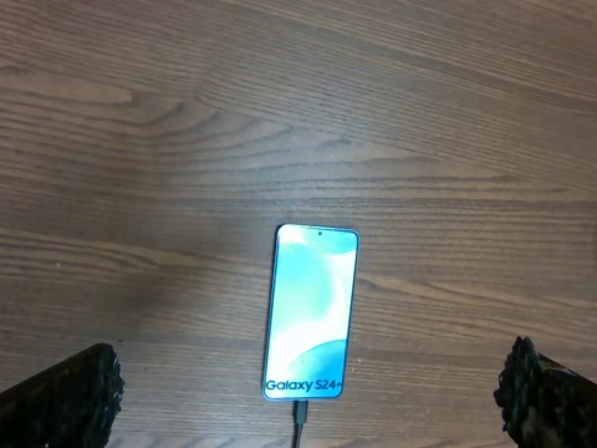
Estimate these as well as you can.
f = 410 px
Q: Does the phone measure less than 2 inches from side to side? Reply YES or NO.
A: NO
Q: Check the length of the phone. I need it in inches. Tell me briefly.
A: close to 6.2 inches
